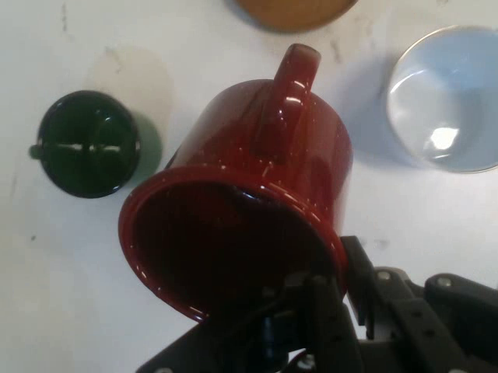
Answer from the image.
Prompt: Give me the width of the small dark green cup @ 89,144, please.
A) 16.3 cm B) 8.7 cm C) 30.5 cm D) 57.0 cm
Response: B) 8.7 cm

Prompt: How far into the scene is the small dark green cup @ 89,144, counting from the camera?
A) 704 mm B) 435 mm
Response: B) 435 mm

